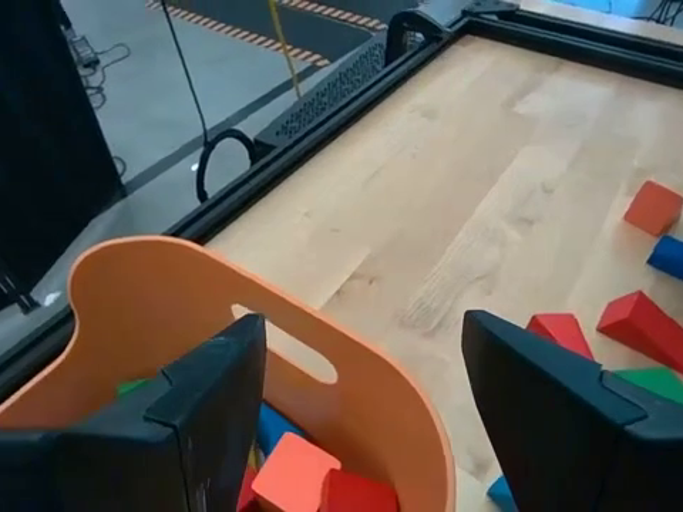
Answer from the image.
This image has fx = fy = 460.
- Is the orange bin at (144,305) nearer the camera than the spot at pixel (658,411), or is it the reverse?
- the spot at pixel (658,411)
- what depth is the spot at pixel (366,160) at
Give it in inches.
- 17.7 inches
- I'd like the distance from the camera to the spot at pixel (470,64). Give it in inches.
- 23.1 inches
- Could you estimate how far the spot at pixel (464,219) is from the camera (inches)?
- 15.6 inches
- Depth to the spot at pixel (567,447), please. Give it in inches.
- 2.7 inches
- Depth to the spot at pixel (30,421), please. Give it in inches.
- 8.2 inches
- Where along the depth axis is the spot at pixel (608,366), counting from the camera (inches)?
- 12.0 inches
